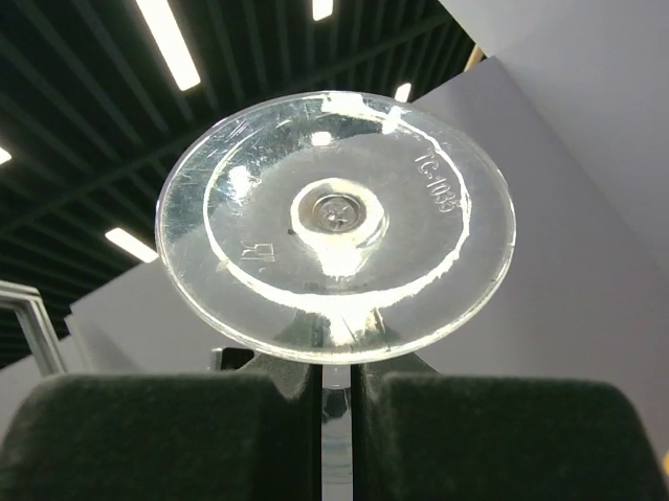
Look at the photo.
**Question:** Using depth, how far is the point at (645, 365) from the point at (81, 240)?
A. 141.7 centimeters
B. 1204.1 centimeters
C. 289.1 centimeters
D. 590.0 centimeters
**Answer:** C

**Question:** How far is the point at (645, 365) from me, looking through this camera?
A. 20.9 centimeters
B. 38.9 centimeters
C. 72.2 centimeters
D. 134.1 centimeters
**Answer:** C

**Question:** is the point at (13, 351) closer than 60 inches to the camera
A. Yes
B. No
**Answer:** B

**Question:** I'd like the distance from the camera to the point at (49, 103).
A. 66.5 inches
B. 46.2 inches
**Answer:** A

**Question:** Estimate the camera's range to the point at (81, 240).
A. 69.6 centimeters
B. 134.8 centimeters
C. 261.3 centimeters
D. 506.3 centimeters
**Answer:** C

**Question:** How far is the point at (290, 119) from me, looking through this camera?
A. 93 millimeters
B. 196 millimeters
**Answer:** A

